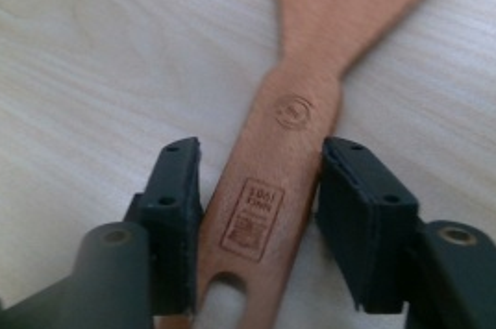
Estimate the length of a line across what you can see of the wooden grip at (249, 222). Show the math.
True size: about 2.1 cm
Endpoints: (207, 207), (299, 241)
Size in the image = sqrt((299 - 207)^2 + (241 - 207)^2) = 98 px
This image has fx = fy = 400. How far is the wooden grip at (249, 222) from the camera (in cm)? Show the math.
Depth = focal length * true size / size in the image = 400 * 2.1 / 98 = 8.6 cm
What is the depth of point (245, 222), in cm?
8.8
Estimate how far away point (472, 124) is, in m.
0.124
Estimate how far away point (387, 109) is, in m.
0.127
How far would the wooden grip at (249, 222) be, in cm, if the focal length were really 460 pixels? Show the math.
Depth = focal length * true size / size in the image = 460 * 2.1 / 98 = 9.9 cm
